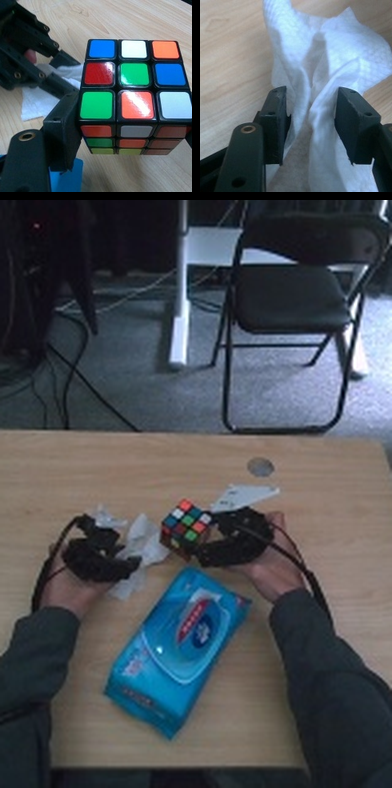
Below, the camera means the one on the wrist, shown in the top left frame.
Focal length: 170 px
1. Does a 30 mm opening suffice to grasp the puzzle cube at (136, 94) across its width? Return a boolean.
false
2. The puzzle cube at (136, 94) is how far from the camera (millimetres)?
77 mm
